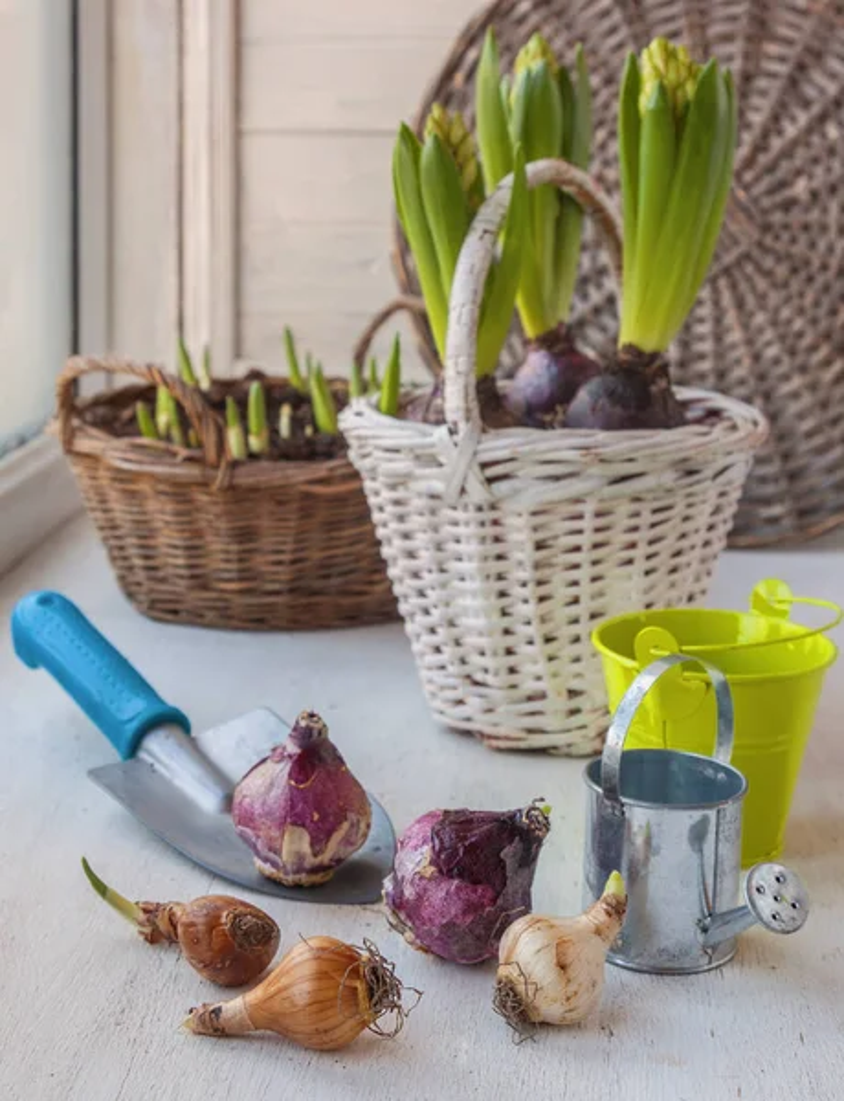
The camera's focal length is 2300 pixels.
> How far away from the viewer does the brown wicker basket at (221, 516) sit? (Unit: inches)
50.6
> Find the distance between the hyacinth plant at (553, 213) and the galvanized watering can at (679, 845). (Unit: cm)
37.9
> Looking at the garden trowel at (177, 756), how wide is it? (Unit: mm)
78
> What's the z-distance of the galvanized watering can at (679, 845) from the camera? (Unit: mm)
906
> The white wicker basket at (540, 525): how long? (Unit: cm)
26.9
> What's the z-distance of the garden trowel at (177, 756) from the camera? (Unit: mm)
1076
